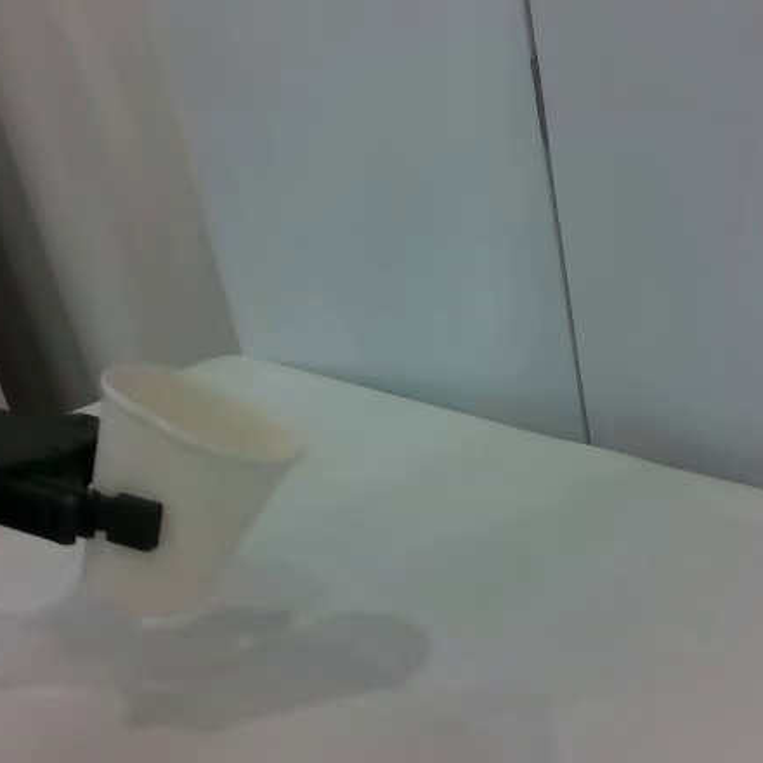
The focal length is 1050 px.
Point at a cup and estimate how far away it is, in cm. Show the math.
Pixel: (181, 446)
Edges: (98, 450), (240, 542)
Span in the image = sqrt((240 - 98)^2 + (542 - 450)^2) = 169 px
Physical span ≈ 7.0 cm
Depth = focal length * physical span / span in the image = 1050 * 7.0 / 169 = 43.5 cm
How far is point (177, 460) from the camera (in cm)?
40.8
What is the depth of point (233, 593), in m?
0.561
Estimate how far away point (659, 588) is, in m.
0.488
